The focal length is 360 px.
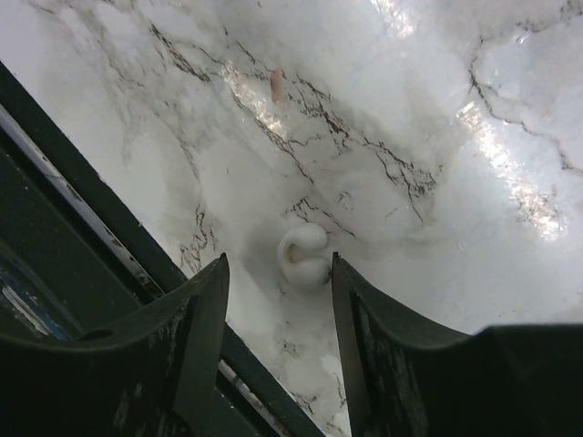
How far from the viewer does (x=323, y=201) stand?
0.485 feet

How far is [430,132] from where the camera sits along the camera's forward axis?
0.13 meters

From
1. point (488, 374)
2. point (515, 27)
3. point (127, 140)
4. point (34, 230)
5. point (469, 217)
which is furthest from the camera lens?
point (34, 230)

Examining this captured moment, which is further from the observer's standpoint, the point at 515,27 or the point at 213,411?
the point at 213,411

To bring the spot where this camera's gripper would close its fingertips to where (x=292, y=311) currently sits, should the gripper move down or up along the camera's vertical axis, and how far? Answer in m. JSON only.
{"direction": "down", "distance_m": 0.024}

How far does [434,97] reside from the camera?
0.13 meters

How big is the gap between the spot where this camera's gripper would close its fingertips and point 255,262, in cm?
1.9

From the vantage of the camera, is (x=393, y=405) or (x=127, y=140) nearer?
(x=393, y=405)

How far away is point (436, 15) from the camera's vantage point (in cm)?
11.8

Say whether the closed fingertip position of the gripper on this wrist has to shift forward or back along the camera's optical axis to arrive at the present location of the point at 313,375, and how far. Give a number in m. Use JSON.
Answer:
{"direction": "forward", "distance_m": 0.030}

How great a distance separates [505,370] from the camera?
0.108 feet

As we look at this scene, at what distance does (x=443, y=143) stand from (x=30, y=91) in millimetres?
179

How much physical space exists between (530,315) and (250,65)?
15.1 cm

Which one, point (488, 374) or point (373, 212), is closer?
point (488, 374)

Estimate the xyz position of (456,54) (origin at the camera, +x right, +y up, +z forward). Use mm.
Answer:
(55, 57, 120)

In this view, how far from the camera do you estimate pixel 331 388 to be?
7.05 inches

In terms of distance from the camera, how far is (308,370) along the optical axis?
0.18m

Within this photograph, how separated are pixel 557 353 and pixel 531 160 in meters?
0.12

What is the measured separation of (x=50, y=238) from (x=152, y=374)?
15.5cm

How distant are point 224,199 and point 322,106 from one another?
5.8 centimetres

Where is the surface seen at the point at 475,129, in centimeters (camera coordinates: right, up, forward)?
(6.5, 3.2, 12.7)

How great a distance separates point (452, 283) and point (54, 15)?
198 millimetres

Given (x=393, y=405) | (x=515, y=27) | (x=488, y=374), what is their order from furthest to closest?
(x=515, y=27), (x=393, y=405), (x=488, y=374)

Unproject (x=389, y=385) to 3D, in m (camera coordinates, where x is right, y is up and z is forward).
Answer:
(0.016, -0.028, 0.061)

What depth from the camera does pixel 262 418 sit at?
20.3 cm

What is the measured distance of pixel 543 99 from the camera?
0.12 meters

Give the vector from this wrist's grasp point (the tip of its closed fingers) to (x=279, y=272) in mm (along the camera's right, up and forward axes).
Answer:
(-1, -4, 14)
